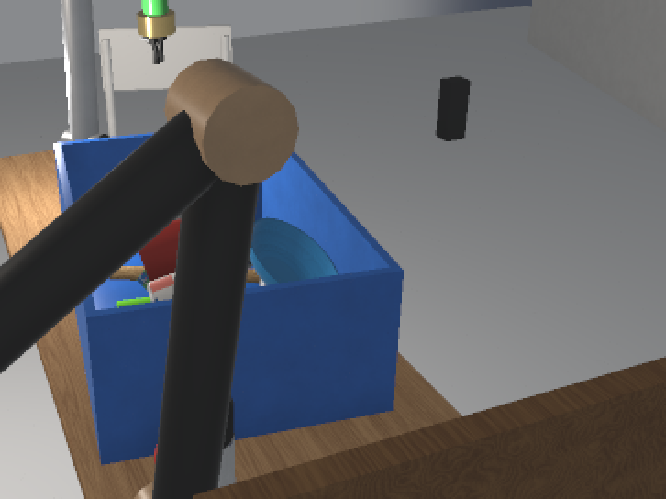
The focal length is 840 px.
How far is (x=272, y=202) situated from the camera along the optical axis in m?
1.568

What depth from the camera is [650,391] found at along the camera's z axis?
21.63 inches

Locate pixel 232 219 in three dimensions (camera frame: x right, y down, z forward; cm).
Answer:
(-7.8, -2.3, 64.4)

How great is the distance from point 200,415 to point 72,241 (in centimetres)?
21.2

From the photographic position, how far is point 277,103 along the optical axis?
1.988 feet

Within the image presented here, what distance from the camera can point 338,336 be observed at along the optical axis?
1095 mm

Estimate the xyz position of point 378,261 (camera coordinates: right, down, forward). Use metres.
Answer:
(0.059, 0.015, 1.123)

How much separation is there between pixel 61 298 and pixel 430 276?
2434 mm

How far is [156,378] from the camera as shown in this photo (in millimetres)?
1025

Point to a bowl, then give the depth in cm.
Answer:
(287, 254), 122.0 cm

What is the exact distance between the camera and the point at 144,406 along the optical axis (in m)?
1.037

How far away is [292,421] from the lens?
1.132m

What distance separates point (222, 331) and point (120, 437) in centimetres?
43.5

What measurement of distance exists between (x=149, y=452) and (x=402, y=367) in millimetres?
402

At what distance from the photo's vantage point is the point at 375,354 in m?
1.130
